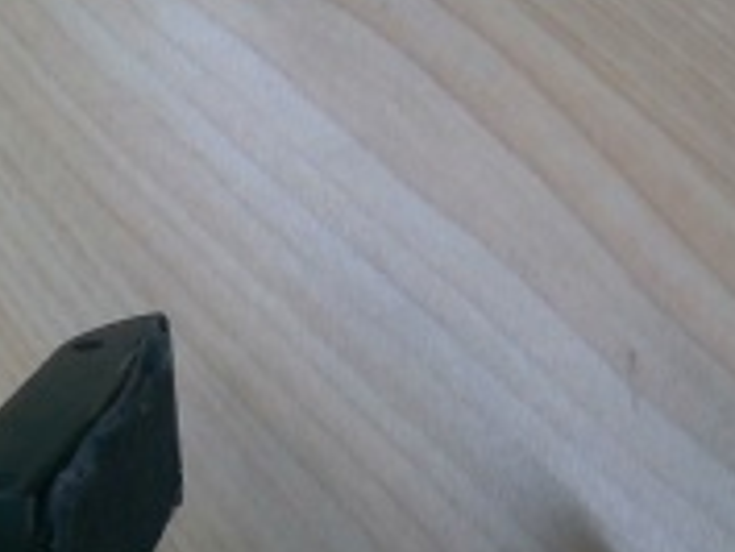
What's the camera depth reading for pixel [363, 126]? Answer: About 149 millimetres.
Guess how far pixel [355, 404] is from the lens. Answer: About 128 millimetres.
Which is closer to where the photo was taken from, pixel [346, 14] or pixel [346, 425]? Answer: Pixel [346, 425].
